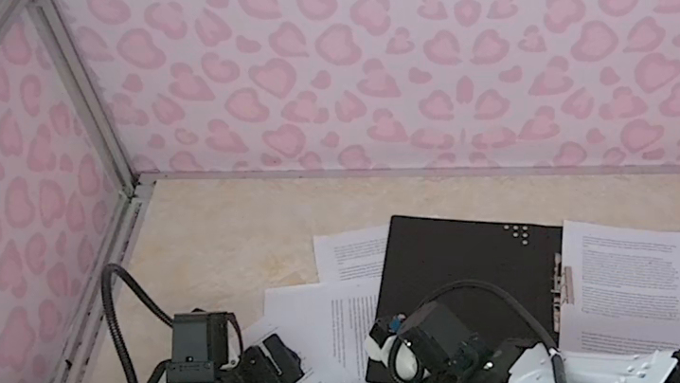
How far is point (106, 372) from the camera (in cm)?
100.6
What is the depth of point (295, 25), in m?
1.053
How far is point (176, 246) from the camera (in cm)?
115.0
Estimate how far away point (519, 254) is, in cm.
112.3
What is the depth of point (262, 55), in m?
1.088
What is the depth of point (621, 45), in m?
1.087
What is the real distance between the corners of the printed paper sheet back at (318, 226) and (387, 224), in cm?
11.3
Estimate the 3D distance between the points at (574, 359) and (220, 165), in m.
0.827
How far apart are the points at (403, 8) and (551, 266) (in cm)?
44.7
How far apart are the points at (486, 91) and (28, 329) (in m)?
0.762
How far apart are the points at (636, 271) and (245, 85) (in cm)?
68.0
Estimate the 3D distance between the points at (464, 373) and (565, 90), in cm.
57.2
